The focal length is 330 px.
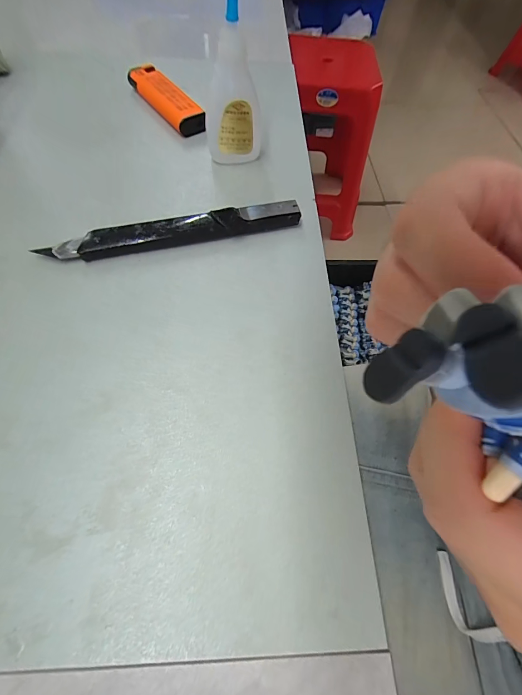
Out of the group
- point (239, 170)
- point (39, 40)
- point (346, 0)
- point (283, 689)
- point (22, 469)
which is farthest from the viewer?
point (346, 0)

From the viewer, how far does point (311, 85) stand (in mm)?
824

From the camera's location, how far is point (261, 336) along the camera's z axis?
161 mm

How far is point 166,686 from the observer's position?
3.95 inches

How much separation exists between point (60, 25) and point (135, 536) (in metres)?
0.631

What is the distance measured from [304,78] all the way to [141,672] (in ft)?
3.492

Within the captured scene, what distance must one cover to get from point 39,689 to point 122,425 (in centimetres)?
8.1

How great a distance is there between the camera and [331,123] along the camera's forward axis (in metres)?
1.234

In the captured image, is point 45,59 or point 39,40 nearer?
point 45,59

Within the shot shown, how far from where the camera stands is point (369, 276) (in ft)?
3.476

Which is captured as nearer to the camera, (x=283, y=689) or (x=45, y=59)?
(x=283, y=689)

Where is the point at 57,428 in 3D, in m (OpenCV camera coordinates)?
(-0.083, 0.033, 0.134)

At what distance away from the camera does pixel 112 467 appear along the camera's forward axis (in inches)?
5.10

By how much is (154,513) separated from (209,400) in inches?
1.89

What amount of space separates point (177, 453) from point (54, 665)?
0.071 meters

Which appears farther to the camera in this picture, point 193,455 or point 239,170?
point 239,170

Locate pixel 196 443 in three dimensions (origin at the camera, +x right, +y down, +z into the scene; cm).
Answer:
(-2.7, 4.0, 13.6)

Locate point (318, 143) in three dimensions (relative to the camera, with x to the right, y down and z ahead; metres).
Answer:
(0.221, -0.784, 1.250)

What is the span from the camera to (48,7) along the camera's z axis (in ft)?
1.392

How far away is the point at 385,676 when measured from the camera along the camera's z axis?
0.104 meters

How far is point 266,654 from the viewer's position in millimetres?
105

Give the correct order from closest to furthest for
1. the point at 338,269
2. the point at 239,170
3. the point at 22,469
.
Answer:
the point at 22,469 → the point at 239,170 → the point at 338,269
